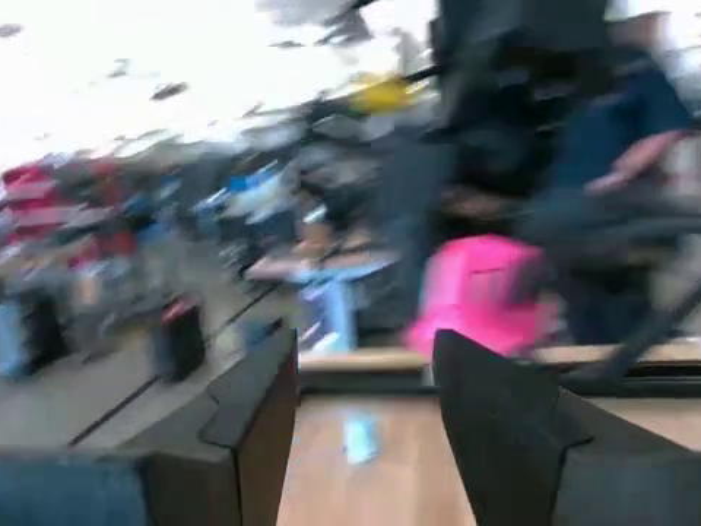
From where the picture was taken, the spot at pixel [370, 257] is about 2.17 m away.
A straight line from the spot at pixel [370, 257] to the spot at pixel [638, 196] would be 1.97 m long.
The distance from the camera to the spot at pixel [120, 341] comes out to 3.55 m.
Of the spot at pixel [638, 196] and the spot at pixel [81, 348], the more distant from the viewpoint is the spot at pixel [81, 348].
